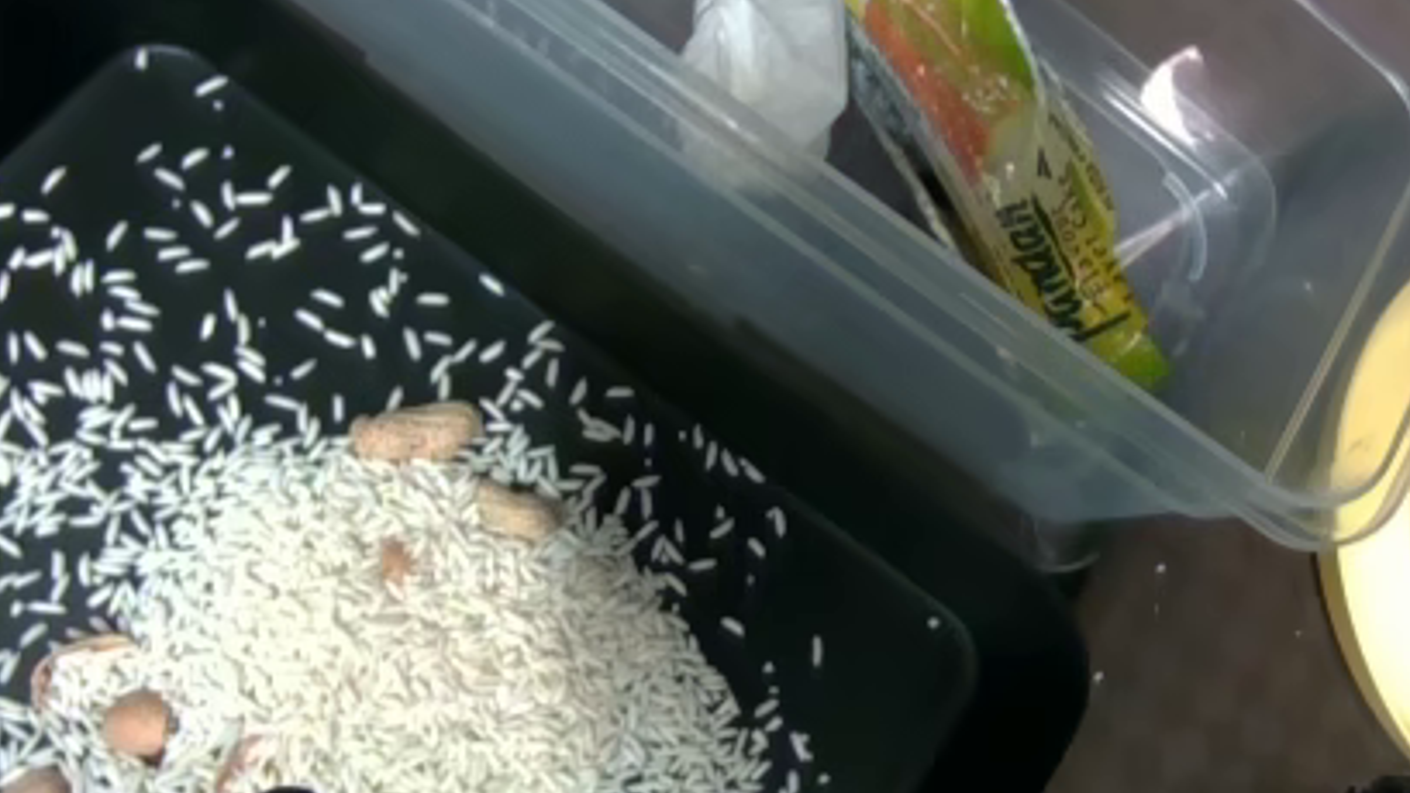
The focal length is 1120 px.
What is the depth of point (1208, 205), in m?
0.31
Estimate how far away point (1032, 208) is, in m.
0.28
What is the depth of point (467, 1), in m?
0.20
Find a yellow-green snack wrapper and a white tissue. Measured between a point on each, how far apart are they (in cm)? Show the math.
Yellow-green snack wrapper: pixel (956, 98), depth: about 27.8 cm
White tissue: pixel (767, 46), depth: about 25.4 cm
Gap across the image: about 4.6 cm
Depth gap = 27.8 - 25.4 = 2.4 cm
Total distance = sqrt(gap across the image^2 + depth gap^2) = sqrt(4.6^2 + 2.4^2) = 5.2 cm
